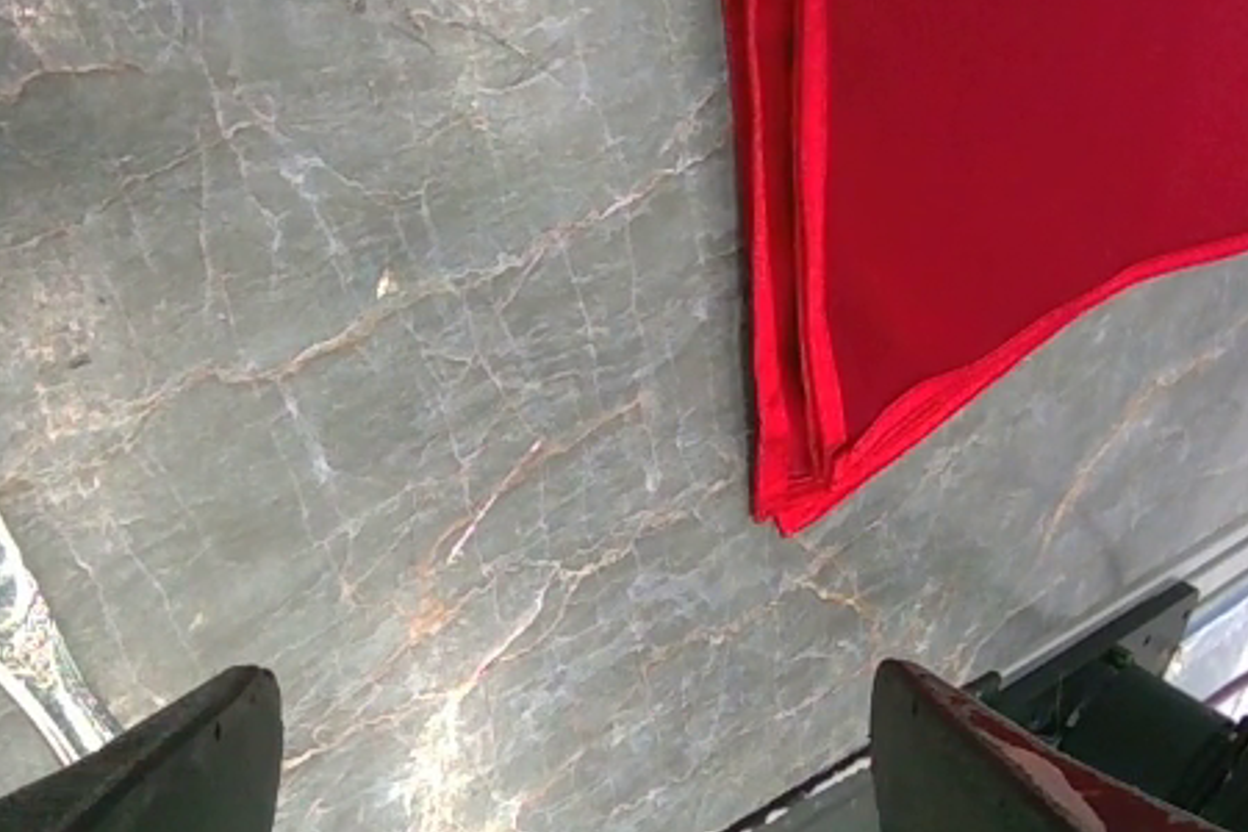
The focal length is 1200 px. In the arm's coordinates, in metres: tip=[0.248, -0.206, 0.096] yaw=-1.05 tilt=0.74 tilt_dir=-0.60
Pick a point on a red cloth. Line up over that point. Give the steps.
Red cloth: at (1019, 54)
Spot straight below the gripper: (242, 425)
Error right in the picture ~ 0.215 m
Error up in the picture ~ 0.033 m
Picture right, in the arm's axes = (cos(yaw), sin(yaw)) = (cos(-1.05), sin(-1.05)) = (0.498, -0.867)
Picture up, in the arm's axes = (-sin(yaw), cos(yaw)) = (0.867, 0.498)
Move = error right * picture right + error up * picture up = 0.215 * (0.498, -0.867) + 0.033 * (0.867, 0.498) = (0.136, -0.170) m
New position = tip + move = (0.248, -0.206) + (0.136, -0.170) = (0.384, -0.376) m
Distance to move = sqrt(0.136**2 + (-0.170)**2) = 0.218 m
Already lined up (within 0.02 m)? 0.218 >= 0.02, so no
